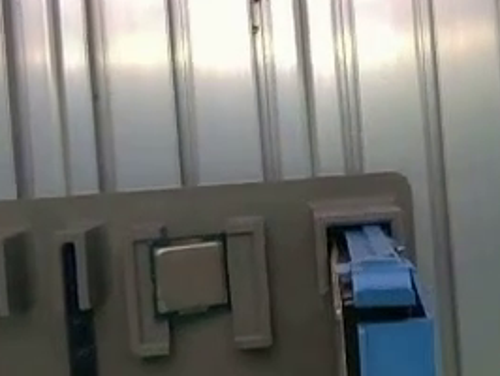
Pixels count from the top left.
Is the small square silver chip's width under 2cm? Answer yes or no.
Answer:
no
